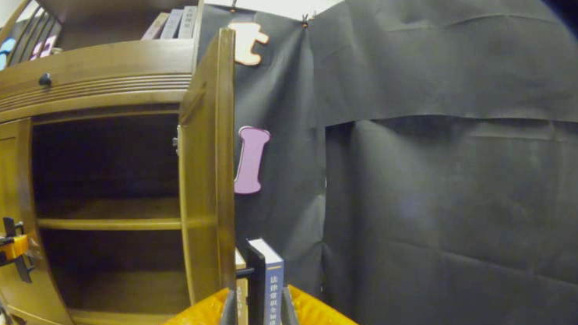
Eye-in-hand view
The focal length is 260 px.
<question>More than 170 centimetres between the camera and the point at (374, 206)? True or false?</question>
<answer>false</answer>
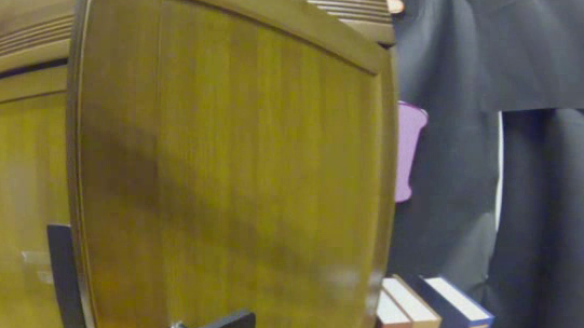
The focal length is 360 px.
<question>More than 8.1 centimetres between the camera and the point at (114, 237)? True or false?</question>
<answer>true</answer>
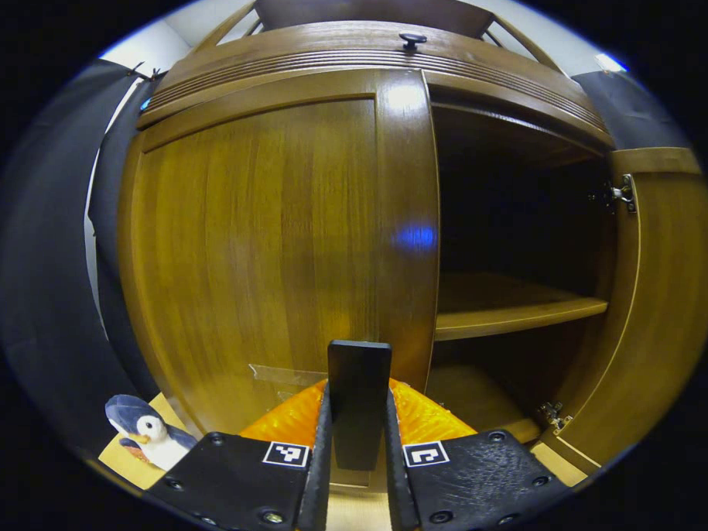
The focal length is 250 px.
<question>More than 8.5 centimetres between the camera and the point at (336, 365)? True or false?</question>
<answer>true</answer>
